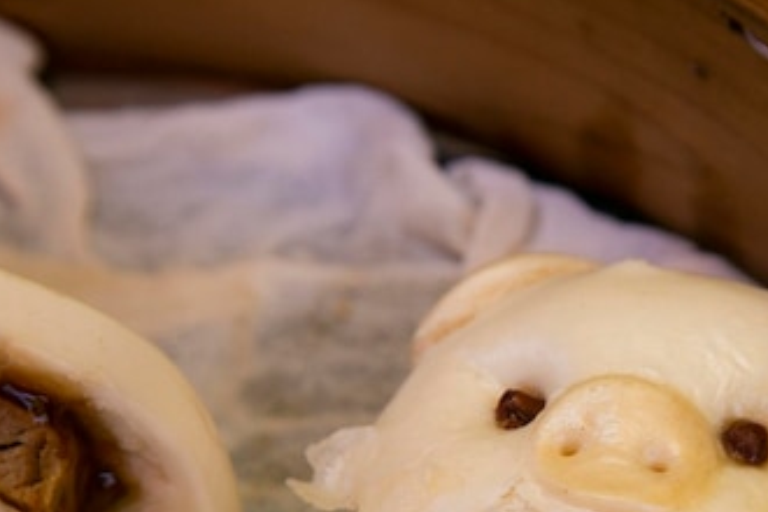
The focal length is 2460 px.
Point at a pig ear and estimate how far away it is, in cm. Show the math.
Position in the image: (489, 292)
Opposite edges: (415, 331), (587, 259)
Size in the image = √((587 - 415)² + (331 - 259)²) = 186 px
True size ≈ 2.1 cm
Depth = focal length × true size / size in the image = 2460 × 2.1 / 186 = 27.8 cm
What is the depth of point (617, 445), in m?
0.24
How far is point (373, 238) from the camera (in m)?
0.33
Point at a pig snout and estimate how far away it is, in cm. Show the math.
Position in the image: (624, 448)
Opposite edges: (536, 436), (717, 457)
Size in the image = √((717 - 536)² + (457 - 436)²) = 182 px
True size ≈ 1.8 cm
Depth = focal length × true size / size in the image = 2460 × 1.8 / 182 = 24.3 cm
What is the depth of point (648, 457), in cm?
24.0
